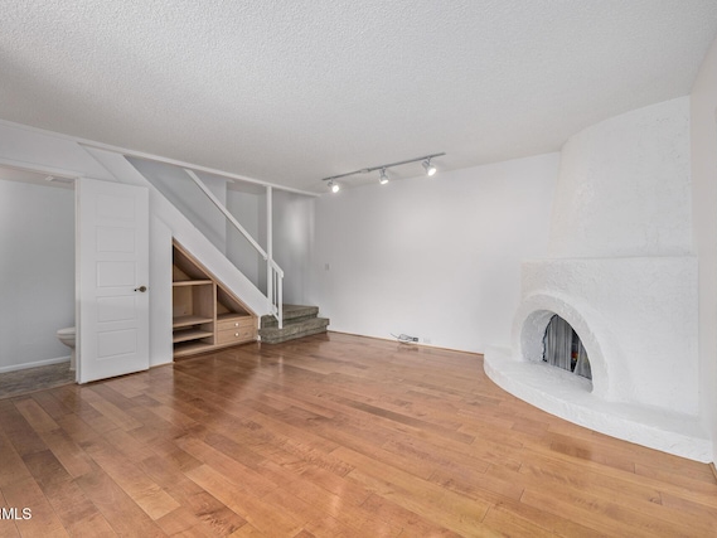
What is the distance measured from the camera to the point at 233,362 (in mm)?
4119

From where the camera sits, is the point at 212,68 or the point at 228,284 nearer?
the point at 212,68

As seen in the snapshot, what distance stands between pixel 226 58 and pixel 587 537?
3168 millimetres

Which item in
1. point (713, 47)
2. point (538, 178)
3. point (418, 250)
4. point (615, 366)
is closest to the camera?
point (713, 47)

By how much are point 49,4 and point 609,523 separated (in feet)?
12.1

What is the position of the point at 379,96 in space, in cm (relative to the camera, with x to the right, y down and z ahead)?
(16, -135, 260)

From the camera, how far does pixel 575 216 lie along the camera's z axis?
10.9 ft

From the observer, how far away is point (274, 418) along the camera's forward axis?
2583 mm

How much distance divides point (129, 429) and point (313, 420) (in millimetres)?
1344

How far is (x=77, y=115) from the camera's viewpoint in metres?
2.81

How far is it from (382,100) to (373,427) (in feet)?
8.29

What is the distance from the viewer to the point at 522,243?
4.16 m

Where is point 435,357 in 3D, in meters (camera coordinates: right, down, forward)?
(0.98, 1.14, 4.35)

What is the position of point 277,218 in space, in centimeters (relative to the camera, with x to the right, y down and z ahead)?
(-167, -104, 679)

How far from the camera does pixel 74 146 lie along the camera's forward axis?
10.9ft

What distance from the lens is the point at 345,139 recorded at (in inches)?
137

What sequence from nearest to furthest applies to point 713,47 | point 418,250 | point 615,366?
point 713,47 < point 615,366 < point 418,250

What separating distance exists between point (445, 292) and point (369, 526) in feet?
11.5

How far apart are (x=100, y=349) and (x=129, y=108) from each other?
2429 millimetres

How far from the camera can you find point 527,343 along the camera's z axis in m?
3.66

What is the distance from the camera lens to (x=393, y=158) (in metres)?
4.12

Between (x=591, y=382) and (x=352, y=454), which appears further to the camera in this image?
(x=591, y=382)

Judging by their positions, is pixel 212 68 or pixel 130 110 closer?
pixel 212 68
